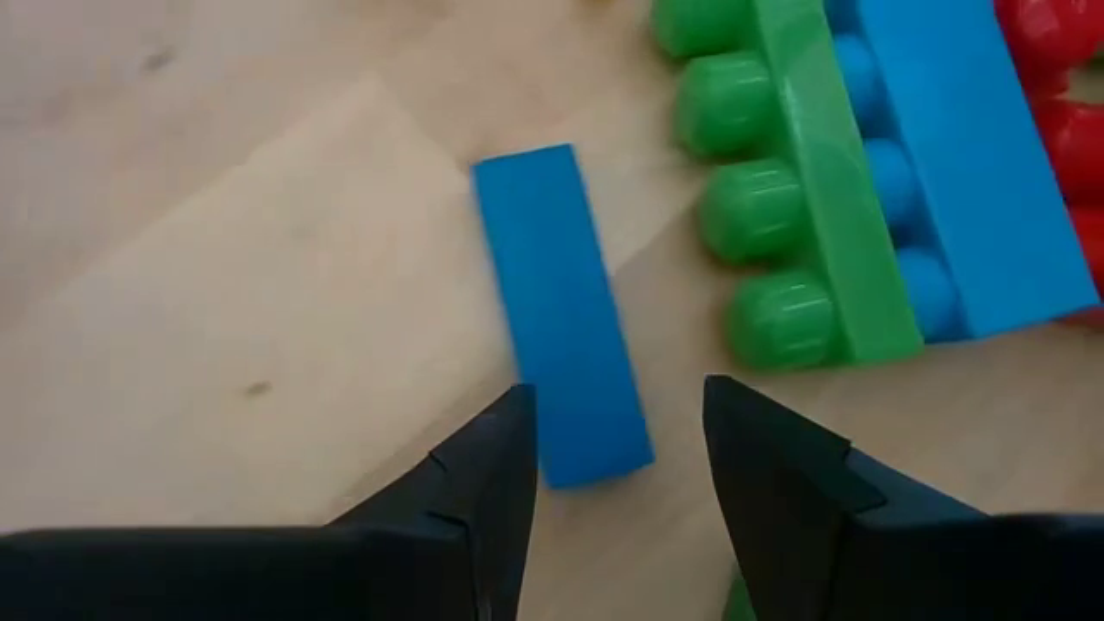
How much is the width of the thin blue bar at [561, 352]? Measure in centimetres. 2.9 cm
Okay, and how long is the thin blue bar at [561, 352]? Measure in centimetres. 9.0 cm
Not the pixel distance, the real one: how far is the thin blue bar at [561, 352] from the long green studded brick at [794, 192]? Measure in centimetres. 7.3 cm
